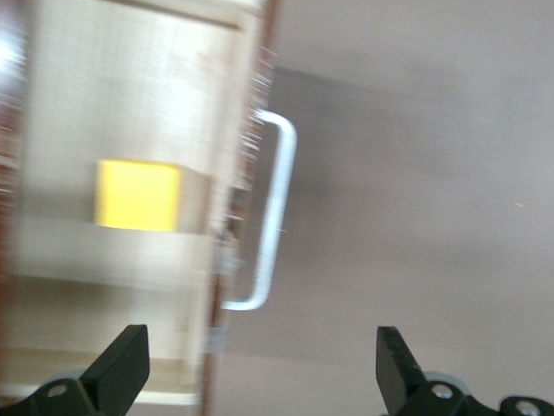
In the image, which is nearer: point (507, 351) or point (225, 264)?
point (225, 264)

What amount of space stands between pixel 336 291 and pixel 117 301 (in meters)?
0.265

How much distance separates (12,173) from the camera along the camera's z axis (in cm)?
24.0

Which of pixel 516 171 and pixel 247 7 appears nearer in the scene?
pixel 247 7

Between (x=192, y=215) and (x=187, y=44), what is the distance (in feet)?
0.463

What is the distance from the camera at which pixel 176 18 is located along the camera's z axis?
30.8 cm

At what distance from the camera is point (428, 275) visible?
1.653ft

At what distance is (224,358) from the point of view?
49.0 cm

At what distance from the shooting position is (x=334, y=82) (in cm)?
45.7

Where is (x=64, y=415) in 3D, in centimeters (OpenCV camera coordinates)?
(-5.2, 5.1, 9.6)

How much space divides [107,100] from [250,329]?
1.038 ft

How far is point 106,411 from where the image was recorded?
0.120 meters

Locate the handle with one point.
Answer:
[269, 212]

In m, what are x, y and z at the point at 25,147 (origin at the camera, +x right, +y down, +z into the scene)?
(-0.183, -0.044, 0.284)

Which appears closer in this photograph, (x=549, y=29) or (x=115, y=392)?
(x=115, y=392)

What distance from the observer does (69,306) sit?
0.321 m

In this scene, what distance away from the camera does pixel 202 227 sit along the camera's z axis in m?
0.338

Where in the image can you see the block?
(138, 196)

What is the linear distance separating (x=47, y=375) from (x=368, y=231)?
35.9cm
